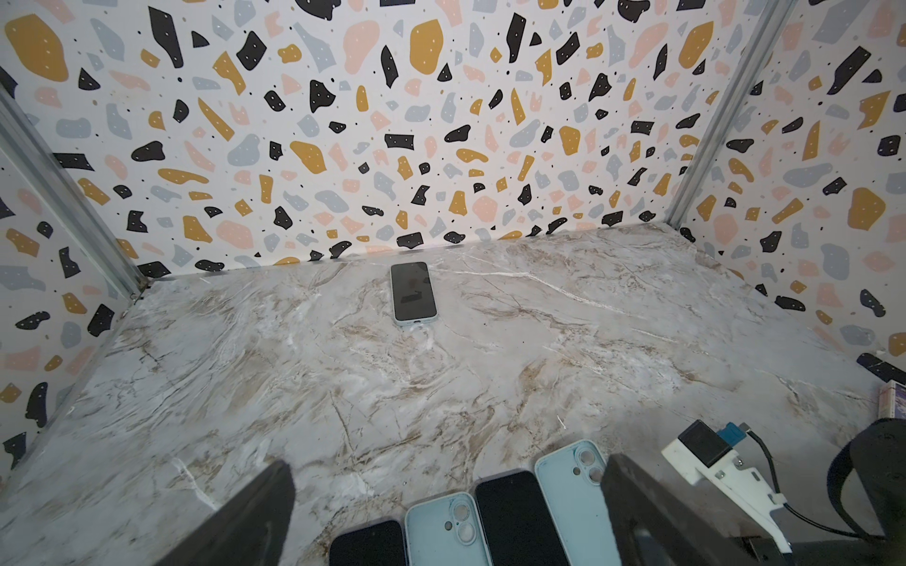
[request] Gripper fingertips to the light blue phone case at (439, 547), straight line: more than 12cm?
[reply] yes
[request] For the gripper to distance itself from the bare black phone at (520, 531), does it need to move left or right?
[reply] left
